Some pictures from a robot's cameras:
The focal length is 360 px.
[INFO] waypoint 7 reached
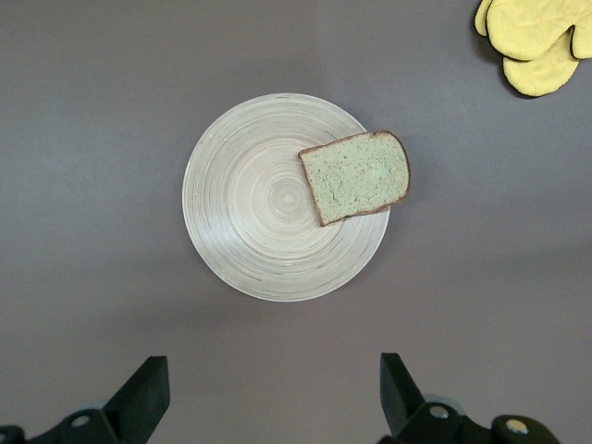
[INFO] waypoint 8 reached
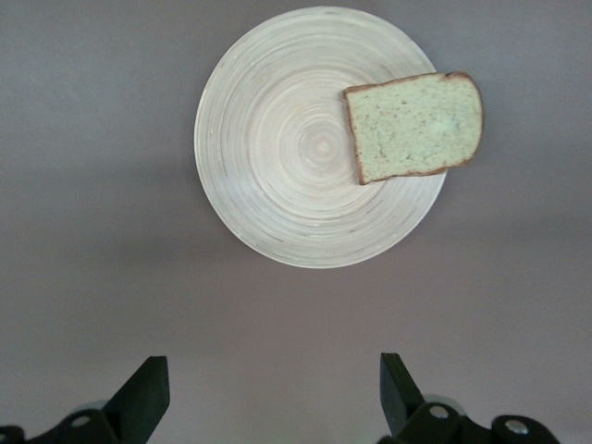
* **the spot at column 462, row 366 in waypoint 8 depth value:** 0.557 m
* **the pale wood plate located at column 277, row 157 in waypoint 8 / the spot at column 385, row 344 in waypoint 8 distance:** 0.325 m
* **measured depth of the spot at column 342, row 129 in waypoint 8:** 0.446 m
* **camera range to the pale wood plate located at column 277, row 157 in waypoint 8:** 0.455 m
